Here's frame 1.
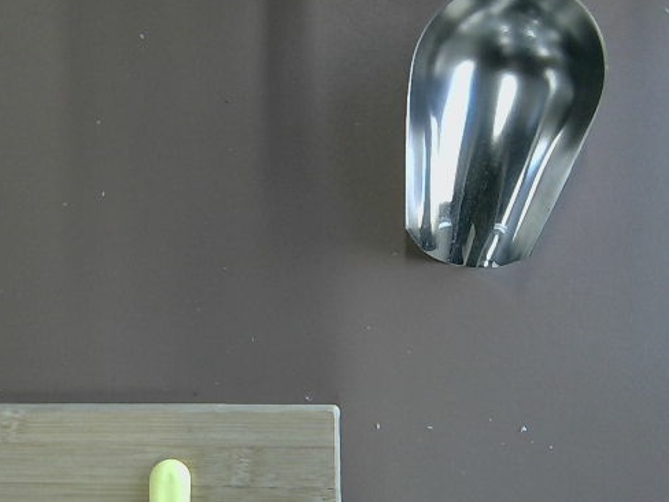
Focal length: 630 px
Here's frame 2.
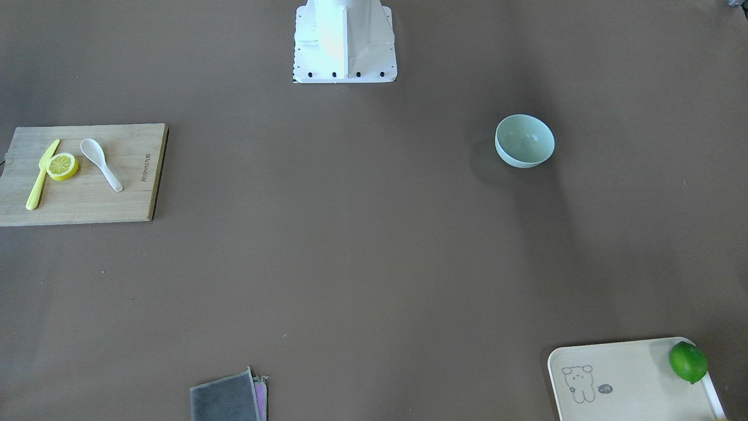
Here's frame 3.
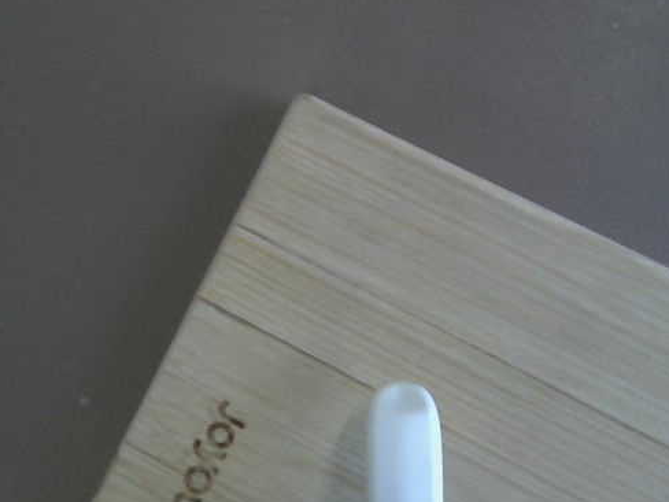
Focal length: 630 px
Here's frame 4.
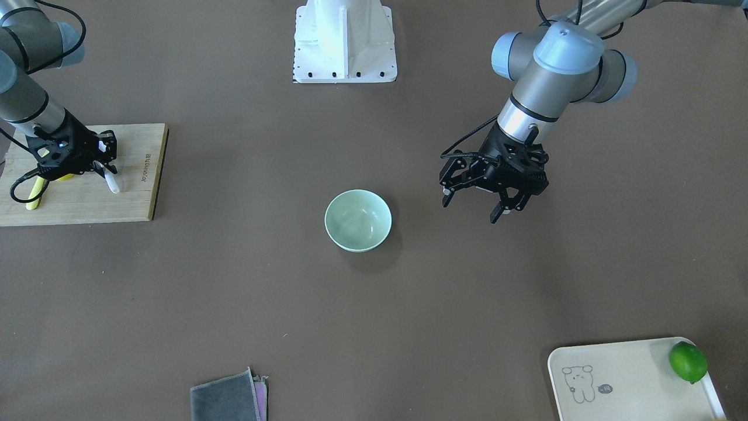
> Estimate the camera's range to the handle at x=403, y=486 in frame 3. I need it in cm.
15.0
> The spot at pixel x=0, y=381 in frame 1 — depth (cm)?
37.7
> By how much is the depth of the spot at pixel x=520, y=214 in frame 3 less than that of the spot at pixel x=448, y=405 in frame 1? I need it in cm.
18.2
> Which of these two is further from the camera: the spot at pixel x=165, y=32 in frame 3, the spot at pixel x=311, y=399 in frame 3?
spot at pixel x=165, y=32 in frame 3
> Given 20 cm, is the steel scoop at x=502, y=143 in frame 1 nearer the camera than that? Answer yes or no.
No
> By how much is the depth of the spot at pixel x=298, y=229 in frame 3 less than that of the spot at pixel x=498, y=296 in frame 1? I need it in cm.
17.7
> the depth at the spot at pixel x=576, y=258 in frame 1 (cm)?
34.6
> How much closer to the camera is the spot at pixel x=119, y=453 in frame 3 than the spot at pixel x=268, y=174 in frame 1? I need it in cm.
19.2
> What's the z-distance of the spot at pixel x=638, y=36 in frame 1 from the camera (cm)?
34.8
